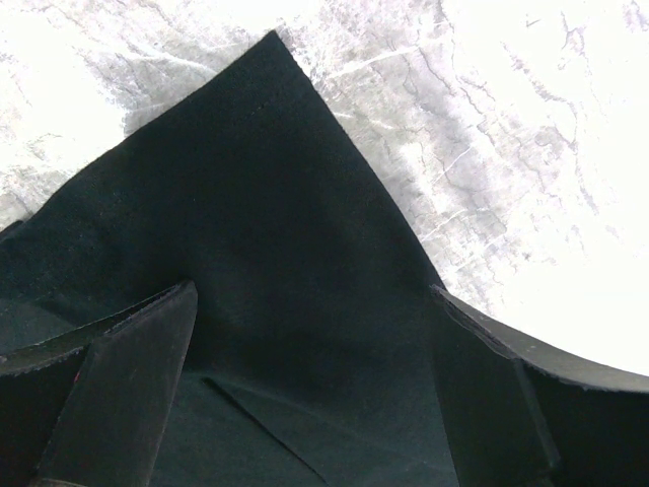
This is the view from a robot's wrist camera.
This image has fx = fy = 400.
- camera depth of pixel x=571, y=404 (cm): 5.9
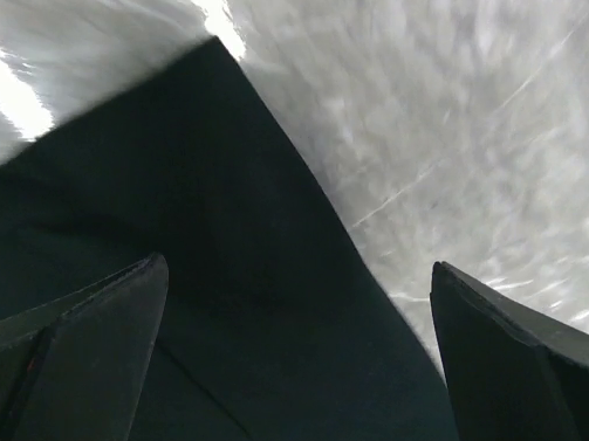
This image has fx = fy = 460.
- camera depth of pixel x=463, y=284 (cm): 11.8
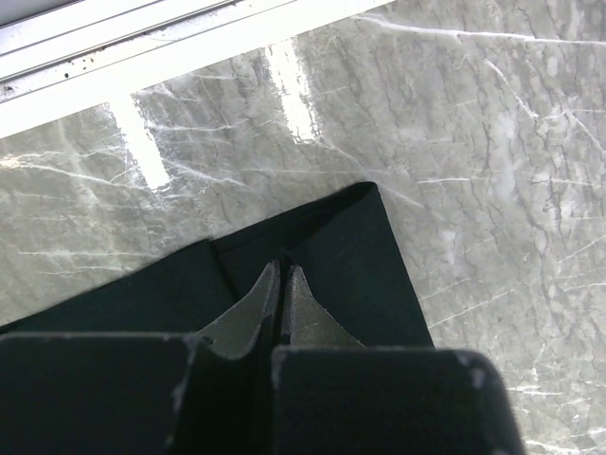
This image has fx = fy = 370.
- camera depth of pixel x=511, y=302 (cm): 24.5
